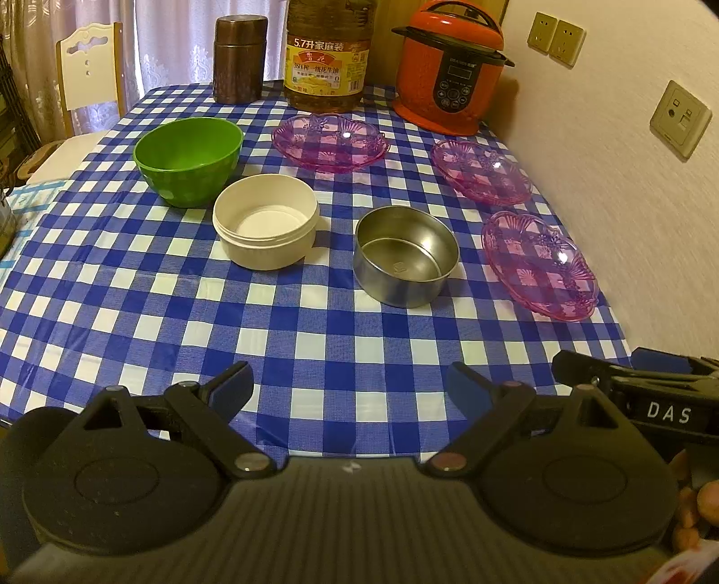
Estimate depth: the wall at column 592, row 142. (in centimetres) 42.0 cm
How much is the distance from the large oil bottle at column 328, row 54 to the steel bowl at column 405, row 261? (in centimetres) 42.5 cm
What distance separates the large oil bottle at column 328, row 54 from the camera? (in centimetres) 50.9 cm
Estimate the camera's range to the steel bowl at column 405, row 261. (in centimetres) 38.5 cm
